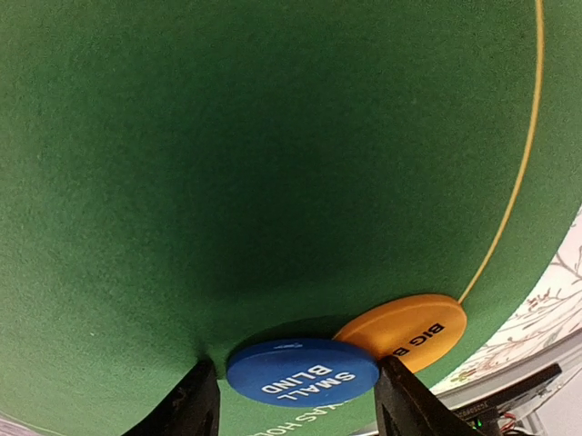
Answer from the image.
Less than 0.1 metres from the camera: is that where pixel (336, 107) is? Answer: yes
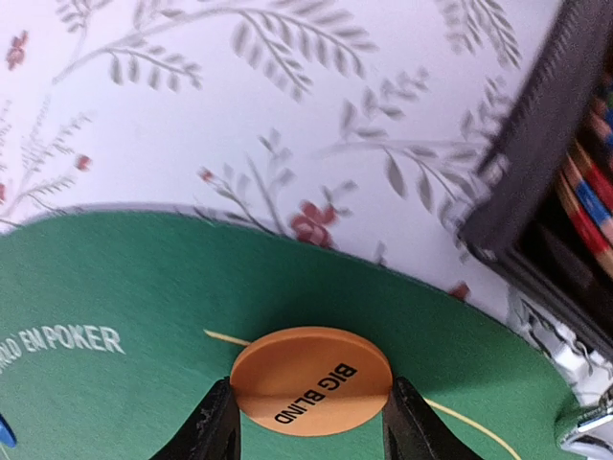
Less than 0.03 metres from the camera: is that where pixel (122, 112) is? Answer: no
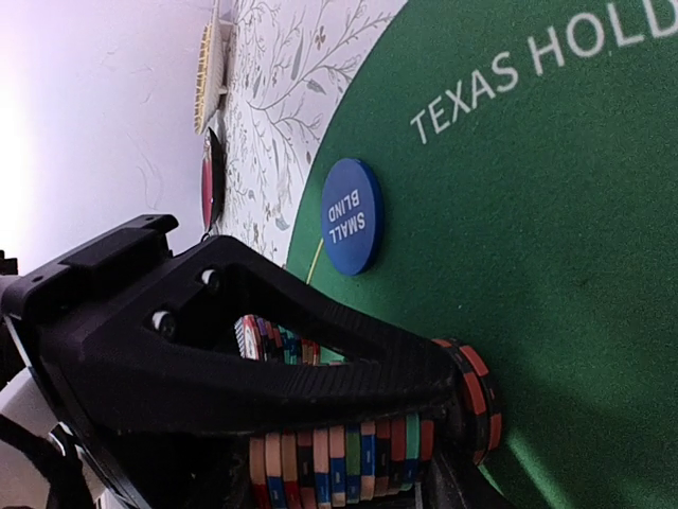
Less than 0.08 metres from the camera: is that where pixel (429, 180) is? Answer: no
